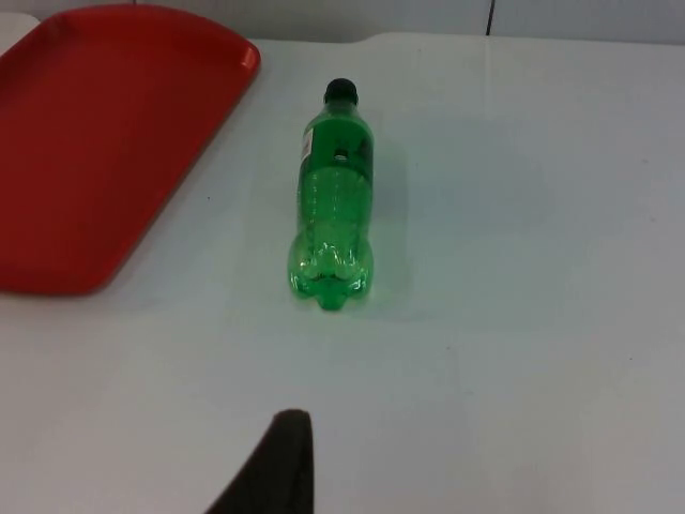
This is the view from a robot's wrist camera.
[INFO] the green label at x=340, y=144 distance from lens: 51.3 cm
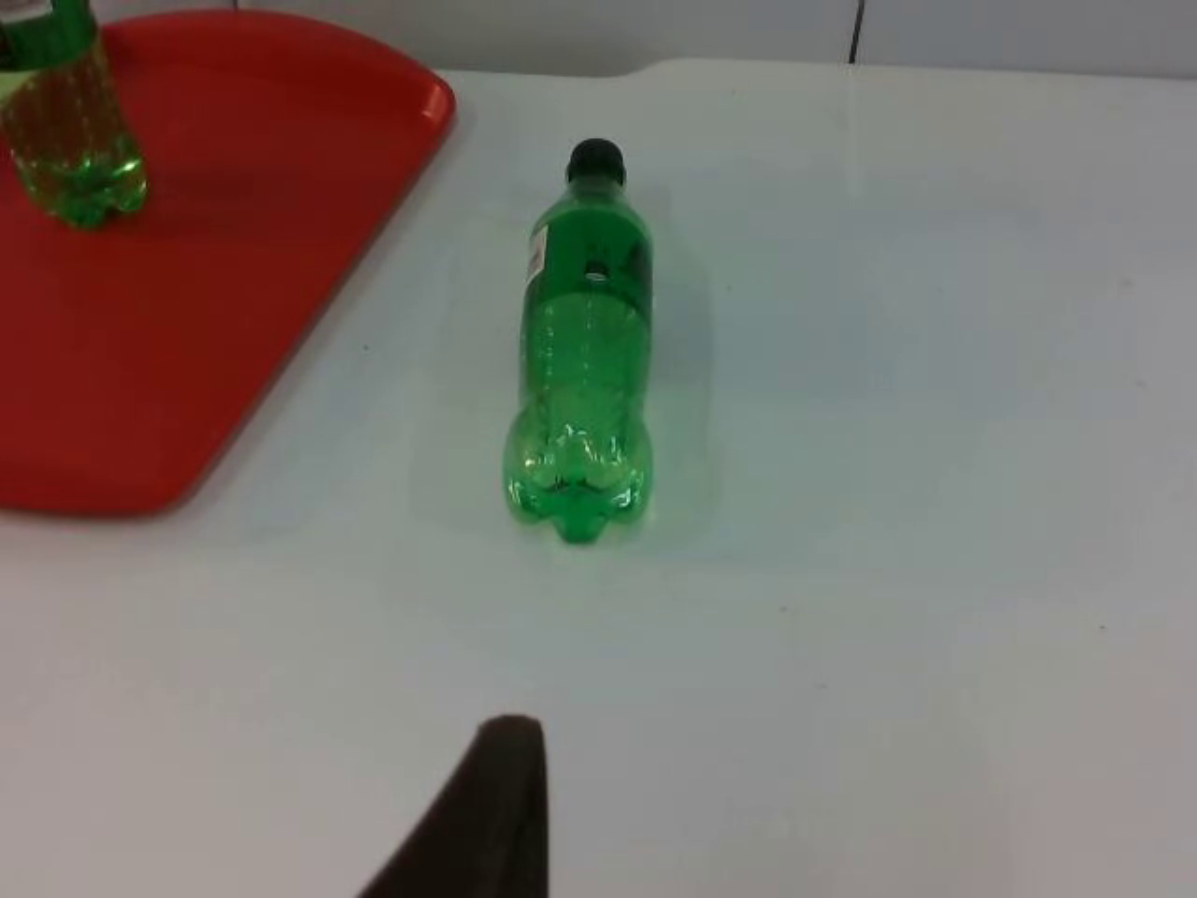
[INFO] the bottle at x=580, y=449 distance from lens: 45.0 cm
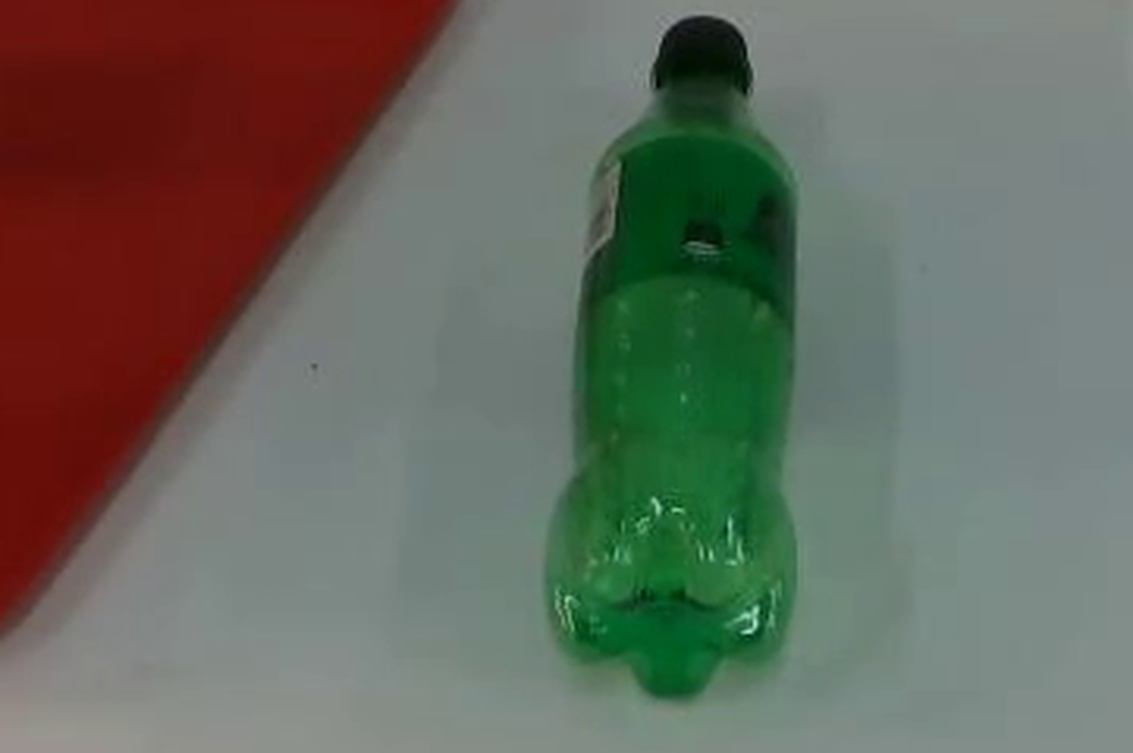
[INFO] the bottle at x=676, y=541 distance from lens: 44.9 cm
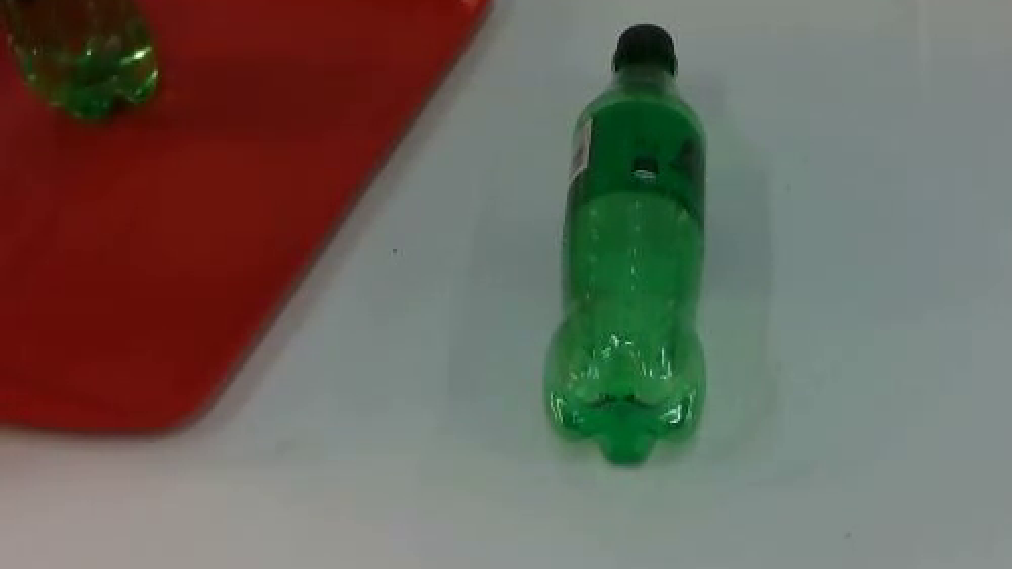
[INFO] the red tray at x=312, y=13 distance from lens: 67.7 cm
